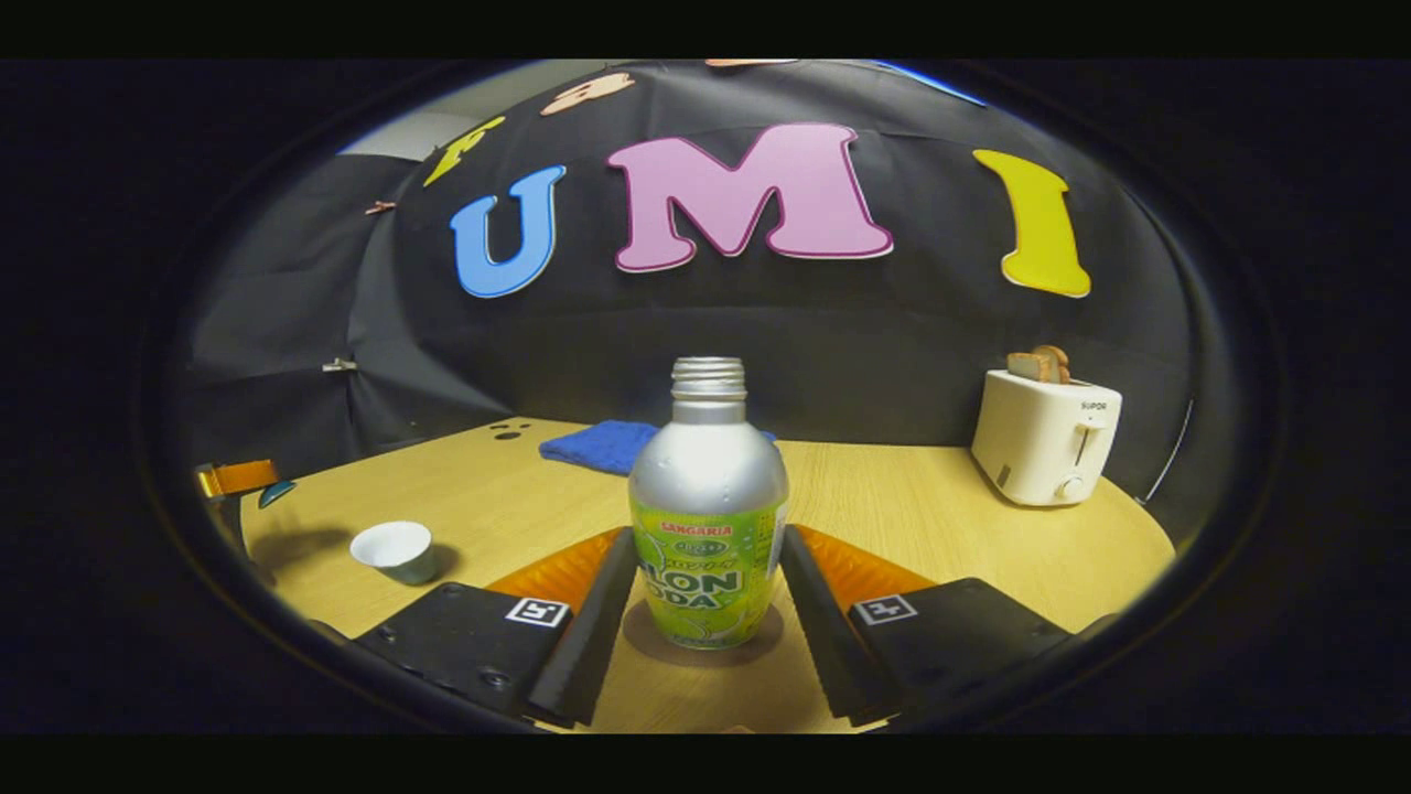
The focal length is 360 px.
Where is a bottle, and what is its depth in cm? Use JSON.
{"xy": [708, 483], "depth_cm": 11.2}
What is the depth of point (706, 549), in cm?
11.5
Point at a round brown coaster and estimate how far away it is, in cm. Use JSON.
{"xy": [644, 630], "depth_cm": 16.0}
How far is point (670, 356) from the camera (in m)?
0.521
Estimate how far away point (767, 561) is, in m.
0.127
